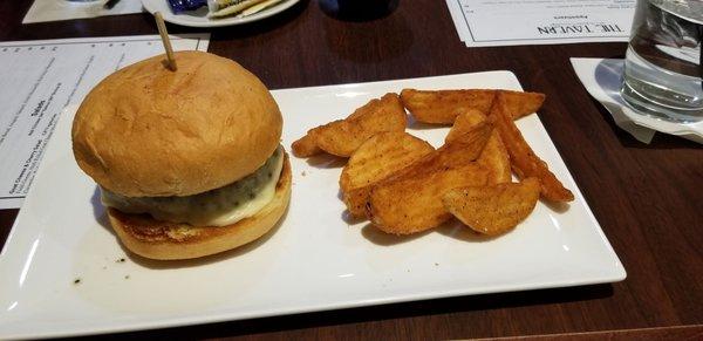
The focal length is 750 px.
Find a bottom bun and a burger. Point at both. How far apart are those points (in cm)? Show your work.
Bottom bun: at (197, 236), depth ~ 39.9 cm
Burger: at (184, 155), depth ~ 38.3 cm
Difference in the image plane ~ 4.3 cm
Depth difference = 39.9 - 38.3 = 1.6 cm
Total distance = sqrt(difference in the image plane**2 + depth difference**2) = sqrt(4.3**2 + 1.6**2) = 4.6 cm
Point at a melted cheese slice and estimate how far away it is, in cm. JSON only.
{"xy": [209, 200], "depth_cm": 40.6}
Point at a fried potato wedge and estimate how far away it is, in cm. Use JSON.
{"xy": [464, 102], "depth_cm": 47.5}
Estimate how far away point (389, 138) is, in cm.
44.4
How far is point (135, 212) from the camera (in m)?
0.41
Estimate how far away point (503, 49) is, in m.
0.60
